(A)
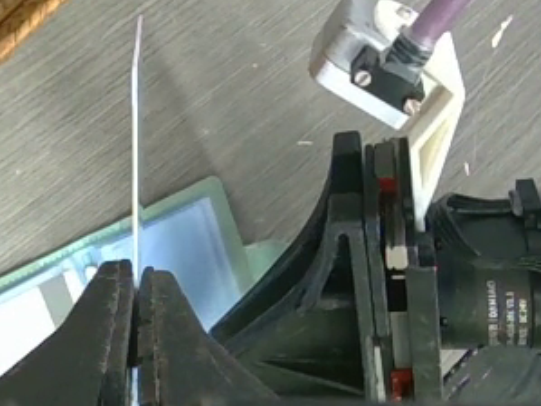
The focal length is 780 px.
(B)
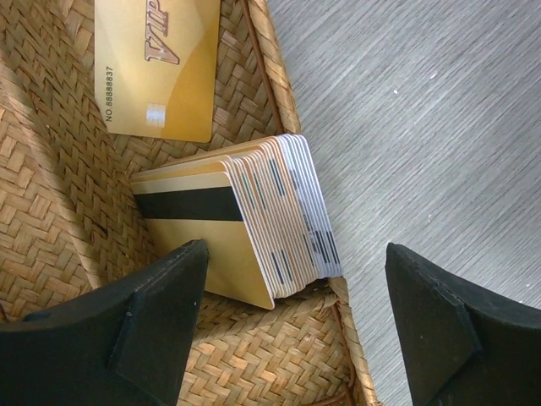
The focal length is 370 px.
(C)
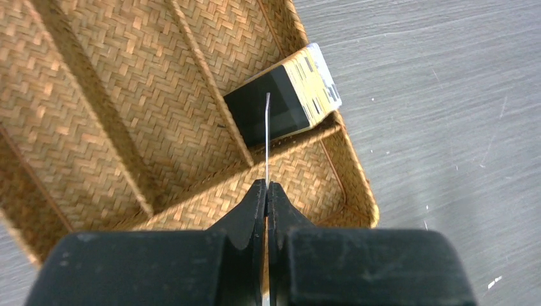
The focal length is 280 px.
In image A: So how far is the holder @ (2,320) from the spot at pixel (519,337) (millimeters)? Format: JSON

{"result_mm": 208}

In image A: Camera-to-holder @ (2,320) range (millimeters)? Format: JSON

{"result_mm": 333}

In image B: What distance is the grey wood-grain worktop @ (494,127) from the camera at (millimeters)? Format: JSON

{"result_mm": 187}

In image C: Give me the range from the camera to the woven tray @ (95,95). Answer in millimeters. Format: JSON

{"result_mm": 210}

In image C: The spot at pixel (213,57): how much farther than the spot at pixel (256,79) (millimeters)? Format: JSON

{"result_mm": 35}

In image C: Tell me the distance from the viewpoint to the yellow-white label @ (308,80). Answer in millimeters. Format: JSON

{"result_mm": 215}

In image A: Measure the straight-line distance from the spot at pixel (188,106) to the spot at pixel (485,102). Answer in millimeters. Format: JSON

{"result_mm": 212}

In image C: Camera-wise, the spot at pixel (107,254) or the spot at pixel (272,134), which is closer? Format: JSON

{"result": "spot at pixel (107,254)"}

